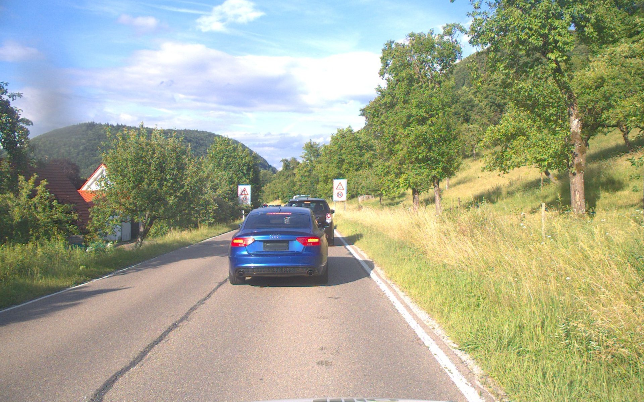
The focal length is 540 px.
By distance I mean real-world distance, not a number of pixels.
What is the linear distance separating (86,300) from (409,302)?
5.20 m

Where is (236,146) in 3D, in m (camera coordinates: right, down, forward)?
(-10.27, -5.52, 61.25)

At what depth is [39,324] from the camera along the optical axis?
6.98 m

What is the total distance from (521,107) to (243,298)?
8596 millimetres

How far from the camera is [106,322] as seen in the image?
6.99 metres

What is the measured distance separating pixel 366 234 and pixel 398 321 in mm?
14506

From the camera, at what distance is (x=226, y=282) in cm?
1042

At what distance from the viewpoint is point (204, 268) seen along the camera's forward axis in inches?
503

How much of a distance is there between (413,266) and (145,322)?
5.82 m

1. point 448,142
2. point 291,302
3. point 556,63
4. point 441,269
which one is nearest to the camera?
point 291,302

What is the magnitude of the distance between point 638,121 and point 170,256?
41.2ft

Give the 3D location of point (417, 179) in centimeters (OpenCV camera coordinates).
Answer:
(483, -91, 2898)

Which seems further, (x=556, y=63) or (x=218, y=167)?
(x=218, y=167)

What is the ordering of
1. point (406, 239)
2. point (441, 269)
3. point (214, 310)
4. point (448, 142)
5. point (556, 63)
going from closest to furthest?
point (214, 310)
point (441, 269)
point (556, 63)
point (406, 239)
point (448, 142)

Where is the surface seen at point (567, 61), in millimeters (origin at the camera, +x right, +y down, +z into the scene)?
(5171, -2798, 11671)

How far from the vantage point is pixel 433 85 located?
2530 cm

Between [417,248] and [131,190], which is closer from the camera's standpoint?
[417,248]

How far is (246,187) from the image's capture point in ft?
180

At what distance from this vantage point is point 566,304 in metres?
6.14

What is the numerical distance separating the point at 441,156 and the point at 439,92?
3.05 meters

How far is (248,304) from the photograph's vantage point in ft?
26.3

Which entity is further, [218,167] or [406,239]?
[218,167]

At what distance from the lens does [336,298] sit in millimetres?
8427
